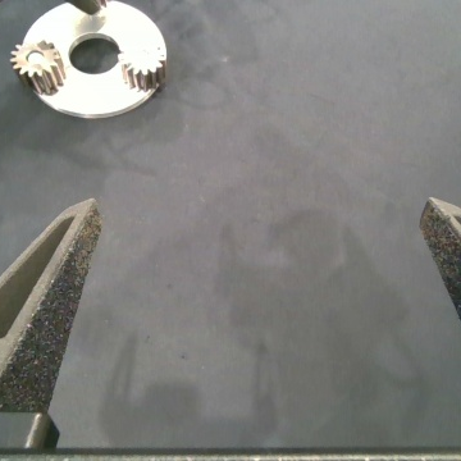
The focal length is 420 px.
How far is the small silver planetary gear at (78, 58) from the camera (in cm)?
38.1
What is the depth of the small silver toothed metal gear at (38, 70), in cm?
35.5
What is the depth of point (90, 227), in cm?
11.6
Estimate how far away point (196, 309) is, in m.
0.34
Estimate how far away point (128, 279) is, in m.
0.34
